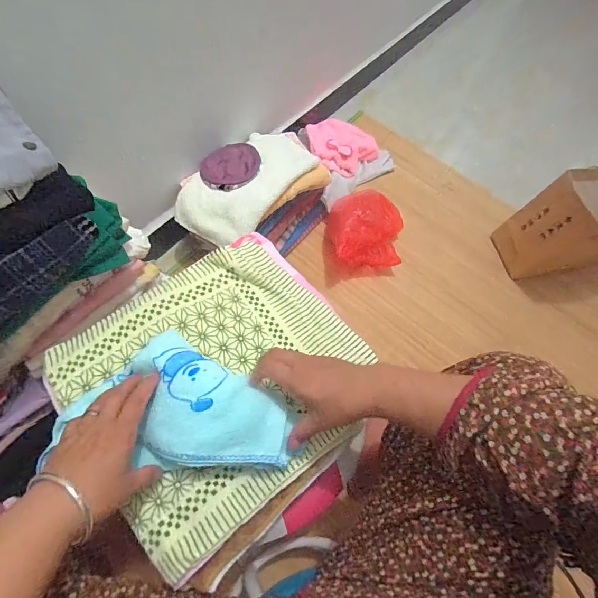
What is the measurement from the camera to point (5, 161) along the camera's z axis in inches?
14.28

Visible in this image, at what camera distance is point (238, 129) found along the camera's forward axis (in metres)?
0.884

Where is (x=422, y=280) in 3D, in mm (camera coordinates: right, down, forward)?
(333, -49, 907)

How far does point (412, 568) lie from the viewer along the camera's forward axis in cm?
35.9

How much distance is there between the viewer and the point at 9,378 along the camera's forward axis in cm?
52.8

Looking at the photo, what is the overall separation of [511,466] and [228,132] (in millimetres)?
894

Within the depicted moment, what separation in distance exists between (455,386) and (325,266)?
0.612m

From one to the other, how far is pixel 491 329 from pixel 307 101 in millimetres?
832

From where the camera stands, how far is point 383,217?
853 mm

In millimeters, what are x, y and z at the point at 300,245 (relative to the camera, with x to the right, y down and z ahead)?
(5, -145, 921)

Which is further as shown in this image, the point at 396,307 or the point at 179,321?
the point at 396,307

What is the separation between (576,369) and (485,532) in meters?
0.723

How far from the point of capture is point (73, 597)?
31.1 centimetres

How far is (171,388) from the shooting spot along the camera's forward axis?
0.376 m

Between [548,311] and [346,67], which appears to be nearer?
[548,311]

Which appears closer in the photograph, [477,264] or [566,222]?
[566,222]

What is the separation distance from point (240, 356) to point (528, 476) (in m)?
0.338

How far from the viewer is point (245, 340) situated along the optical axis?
478 millimetres

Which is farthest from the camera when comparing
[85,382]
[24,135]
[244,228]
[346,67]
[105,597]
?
[346,67]

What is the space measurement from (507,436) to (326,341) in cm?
25.4

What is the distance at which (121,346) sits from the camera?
44.6 cm

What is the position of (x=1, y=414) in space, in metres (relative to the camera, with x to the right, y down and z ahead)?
(-0.473, 0.184, 0.536)

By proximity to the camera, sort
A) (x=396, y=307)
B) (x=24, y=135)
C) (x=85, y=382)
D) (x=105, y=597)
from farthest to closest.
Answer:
(x=396, y=307)
(x=85, y=382)
(x=24, y=135)
(x=105, y=597)
